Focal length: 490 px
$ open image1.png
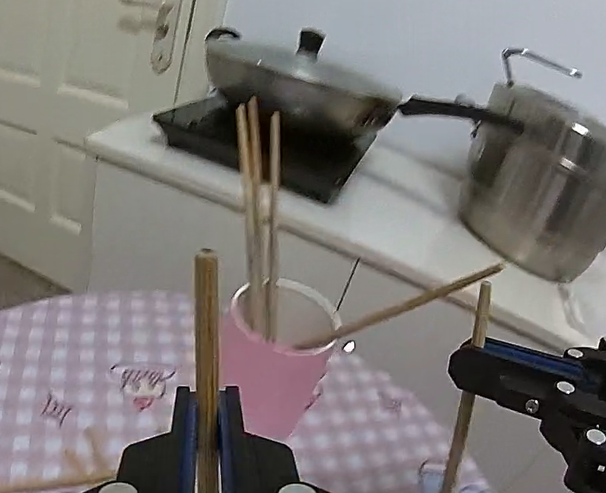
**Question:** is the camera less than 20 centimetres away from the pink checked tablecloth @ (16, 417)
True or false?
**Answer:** false

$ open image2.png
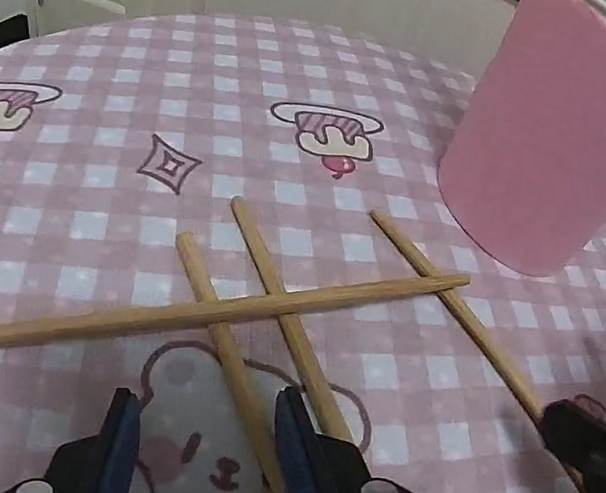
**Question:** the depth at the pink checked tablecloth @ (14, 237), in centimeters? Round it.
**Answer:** 14 centimetres

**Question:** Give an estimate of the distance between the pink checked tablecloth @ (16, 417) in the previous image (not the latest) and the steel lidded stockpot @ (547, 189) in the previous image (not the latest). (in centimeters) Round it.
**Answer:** 67 centimetres

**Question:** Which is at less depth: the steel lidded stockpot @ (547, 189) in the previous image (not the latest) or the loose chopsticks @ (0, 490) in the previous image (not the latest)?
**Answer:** the loose chopsticks

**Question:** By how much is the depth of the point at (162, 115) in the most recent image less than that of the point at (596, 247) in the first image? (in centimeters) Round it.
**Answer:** 44 centimetres

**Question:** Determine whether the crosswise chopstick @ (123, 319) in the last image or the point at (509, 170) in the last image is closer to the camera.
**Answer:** the crosswise chopstick @ (123, 319) in the last image

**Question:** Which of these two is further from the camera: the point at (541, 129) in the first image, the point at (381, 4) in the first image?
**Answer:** the point at (381, 4) in the first image

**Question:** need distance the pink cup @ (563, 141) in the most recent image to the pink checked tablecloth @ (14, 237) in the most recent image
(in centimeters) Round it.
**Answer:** 19 centimetres

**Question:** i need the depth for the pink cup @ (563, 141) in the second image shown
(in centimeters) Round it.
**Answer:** 15 centimetres

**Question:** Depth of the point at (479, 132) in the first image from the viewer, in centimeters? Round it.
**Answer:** 70 centimetres

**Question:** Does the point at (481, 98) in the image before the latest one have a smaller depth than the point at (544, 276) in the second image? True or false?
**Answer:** false

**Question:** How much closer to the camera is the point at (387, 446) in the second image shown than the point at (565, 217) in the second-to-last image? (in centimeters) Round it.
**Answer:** 48 centimetres

